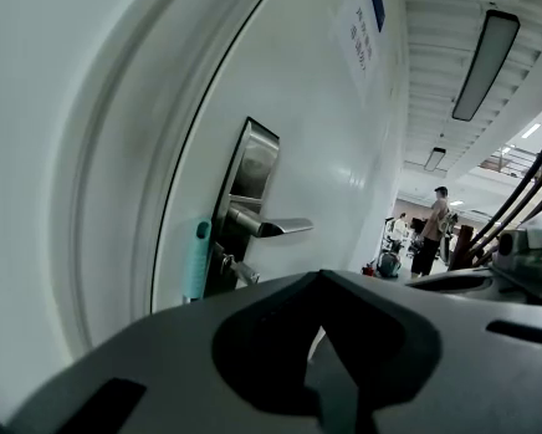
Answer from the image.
Q: How far does the camera sit from the point at 480,194?
A. 327.4 cm
B. 167.0 cm
C. 85.2 cm
A: A
Q: What's the straight distance from the point at 284,20 over to the point at 480,194?
A. 1091.7 cm
B. 663.1 cm
A: B
Q: Find the depth of the point at 425,51.
A. 164.3 cm
B. 84.7 cm
C. 318.6 cm
A: B
